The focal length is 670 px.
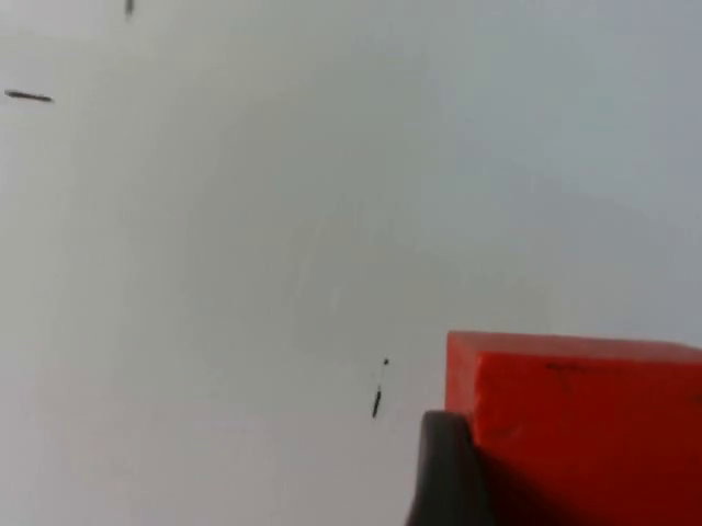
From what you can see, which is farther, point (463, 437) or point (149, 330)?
point (149, 330)

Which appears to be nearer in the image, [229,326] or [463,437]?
[463,437]

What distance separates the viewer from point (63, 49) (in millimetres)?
205

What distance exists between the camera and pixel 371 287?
0.203 m

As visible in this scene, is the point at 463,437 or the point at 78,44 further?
the point at 78,44

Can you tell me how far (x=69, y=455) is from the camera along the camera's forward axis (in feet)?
0.674

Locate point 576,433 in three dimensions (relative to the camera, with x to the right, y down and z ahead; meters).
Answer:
(0.036, 0.024, 0.107)

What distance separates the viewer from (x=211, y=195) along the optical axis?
0.204 meters

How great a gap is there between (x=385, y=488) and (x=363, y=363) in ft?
0.126

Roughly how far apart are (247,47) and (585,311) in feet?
0.425

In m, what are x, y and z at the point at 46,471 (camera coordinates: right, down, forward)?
(-0.092, 0.058, 0.206)

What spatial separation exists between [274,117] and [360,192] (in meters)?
0.034

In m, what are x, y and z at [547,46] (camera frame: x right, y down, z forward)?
(0.059, -0.071, 0.202)

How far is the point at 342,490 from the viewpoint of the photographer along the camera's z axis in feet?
0.668

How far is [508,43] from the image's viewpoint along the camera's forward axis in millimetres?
202

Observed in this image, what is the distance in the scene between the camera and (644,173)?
20.2 centimetres

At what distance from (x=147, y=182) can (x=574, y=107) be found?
131 millimetres

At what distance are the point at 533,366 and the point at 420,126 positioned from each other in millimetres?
113

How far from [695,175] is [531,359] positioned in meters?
0.127

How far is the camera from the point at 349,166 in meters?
0.203

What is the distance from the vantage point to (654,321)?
0.664 ft
